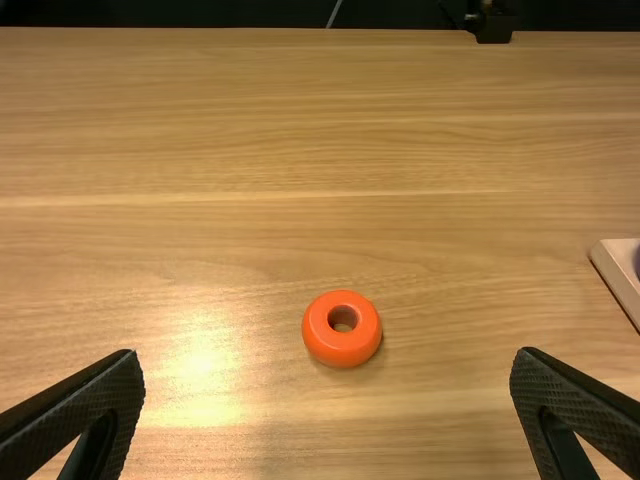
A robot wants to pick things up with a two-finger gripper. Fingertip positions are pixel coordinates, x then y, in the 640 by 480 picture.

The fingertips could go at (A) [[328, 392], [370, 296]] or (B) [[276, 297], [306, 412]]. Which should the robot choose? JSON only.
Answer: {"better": "A", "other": "slips"}

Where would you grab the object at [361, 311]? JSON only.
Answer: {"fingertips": [[284, 327], [397, 343]]}

